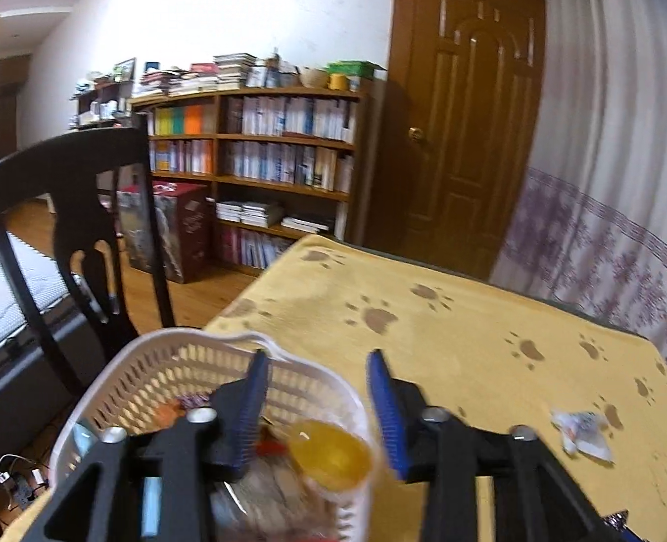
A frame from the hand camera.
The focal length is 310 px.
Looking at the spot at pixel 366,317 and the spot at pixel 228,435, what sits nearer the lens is the spot at pixel 228,435.
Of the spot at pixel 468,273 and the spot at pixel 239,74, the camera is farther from the spot at pixel 468,273.
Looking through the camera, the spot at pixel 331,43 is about 1.3 meters away.
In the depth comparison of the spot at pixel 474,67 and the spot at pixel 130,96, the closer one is the spot at pixel 474,67.
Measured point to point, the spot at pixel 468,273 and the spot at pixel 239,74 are 1.7 meters apart.
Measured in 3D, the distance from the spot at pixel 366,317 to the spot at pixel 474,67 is 1.6 meters.
